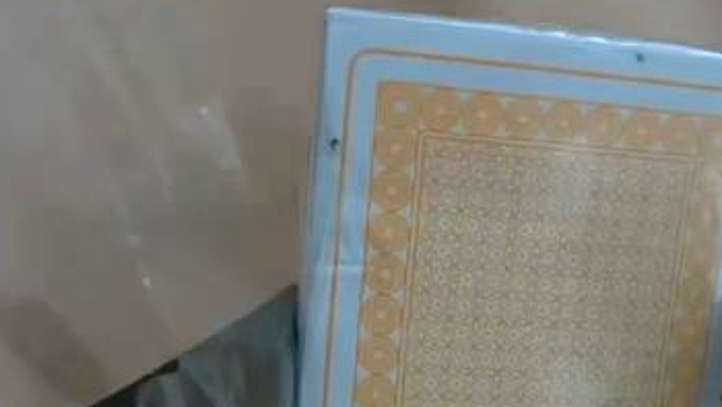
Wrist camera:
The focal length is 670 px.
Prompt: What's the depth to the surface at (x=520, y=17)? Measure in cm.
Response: About 14.1 cm.

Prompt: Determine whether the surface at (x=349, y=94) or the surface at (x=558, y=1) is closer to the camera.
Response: The surface at (x=349, y=94).

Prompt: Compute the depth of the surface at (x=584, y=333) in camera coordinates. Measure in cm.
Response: About 8.9 cm.

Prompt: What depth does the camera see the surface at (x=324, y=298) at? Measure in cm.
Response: About 8.8 cm.

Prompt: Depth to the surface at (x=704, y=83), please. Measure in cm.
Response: About 8.2 cm.

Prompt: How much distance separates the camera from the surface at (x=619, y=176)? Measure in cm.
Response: About 8.4 cm.

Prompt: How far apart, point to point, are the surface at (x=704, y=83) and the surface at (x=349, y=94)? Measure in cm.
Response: About 4.6 cm.

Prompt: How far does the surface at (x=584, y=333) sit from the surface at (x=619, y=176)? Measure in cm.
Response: About 2.2 cm.

